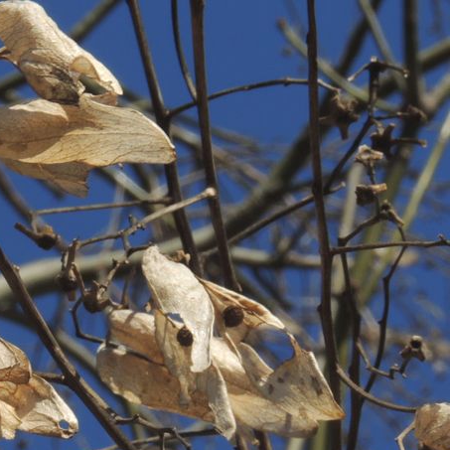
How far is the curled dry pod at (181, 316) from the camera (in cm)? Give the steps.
Edge pixels: (154, 246), (190, 388)
Physical size ≈ 5.3 cm
Apparent size = √((190 − 154)² + (388 − 246)²) = 146 px
Focal length ≈ 3940 px
Depth = focal length × physical size / apparent size = 3940 × 5.3 / 146 = 143.0 cm
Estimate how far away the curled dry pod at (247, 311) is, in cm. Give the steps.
Edge pixels: (204, 287), (288, 330)
Physical size ≈ 3.5 cm
Apparent size = √((288 − 204)² + (330 − 287)²) = 94 px
Depth = focal length × physical size / apparent size = 3940 × 3.5 / 94 = 146.7 cm
